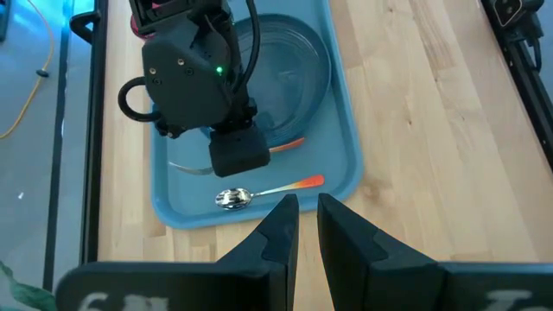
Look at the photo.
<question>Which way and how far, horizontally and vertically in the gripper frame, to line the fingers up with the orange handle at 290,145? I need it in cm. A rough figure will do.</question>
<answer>Move the gripper 1 cm right and 8 cm down.</answer>
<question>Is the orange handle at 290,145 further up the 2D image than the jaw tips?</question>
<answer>Yes.</answer>
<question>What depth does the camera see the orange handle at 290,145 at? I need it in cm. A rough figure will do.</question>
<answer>Estimated at 44 cm.</answer>
